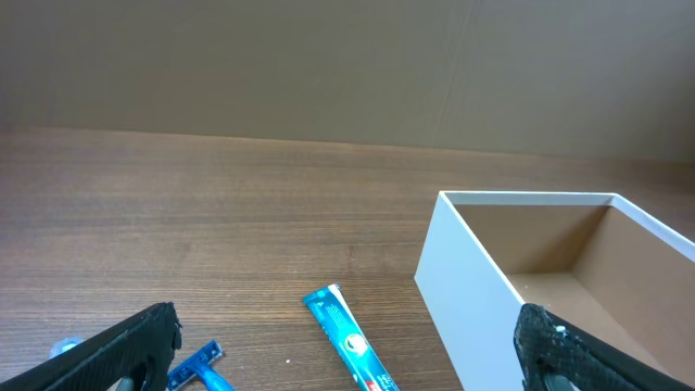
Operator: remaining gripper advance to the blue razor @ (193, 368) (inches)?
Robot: 3.6 inches.
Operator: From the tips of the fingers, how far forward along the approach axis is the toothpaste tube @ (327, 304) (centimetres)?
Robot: 15.7 centimetres.
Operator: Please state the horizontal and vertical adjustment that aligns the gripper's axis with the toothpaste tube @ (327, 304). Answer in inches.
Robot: Left by 0.7 inches, then down by 5.6 inches.
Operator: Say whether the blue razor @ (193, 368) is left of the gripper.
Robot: Yes.
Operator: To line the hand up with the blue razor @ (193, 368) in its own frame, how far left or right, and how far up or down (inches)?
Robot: Left by 4.1 inches, then down by 5.4 inches.
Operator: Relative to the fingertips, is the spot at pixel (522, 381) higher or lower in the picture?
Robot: Lower.
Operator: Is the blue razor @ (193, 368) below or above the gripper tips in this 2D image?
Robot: Below.
